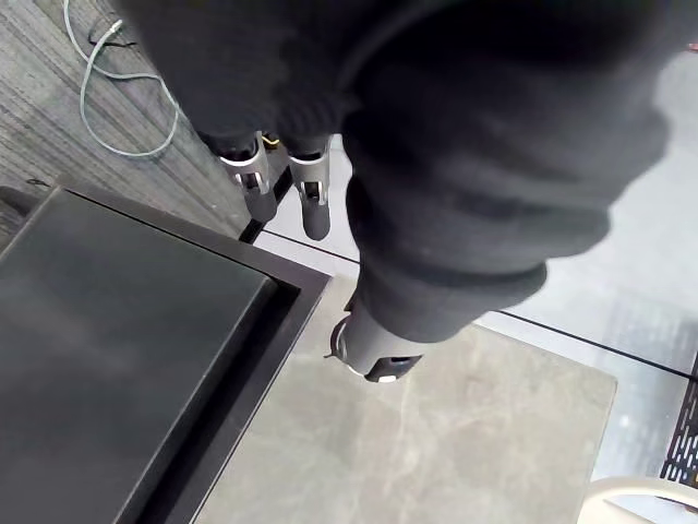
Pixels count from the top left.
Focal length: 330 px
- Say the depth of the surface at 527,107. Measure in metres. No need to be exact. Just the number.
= 0.05
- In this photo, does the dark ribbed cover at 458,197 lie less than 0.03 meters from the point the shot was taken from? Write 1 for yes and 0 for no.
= 0
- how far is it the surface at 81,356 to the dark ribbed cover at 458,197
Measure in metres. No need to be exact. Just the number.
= 0.27
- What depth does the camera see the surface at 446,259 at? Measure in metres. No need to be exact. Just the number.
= 0.07
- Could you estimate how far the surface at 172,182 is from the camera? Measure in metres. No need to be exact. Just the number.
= 0.74
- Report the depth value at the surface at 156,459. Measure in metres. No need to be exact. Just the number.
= 0.18
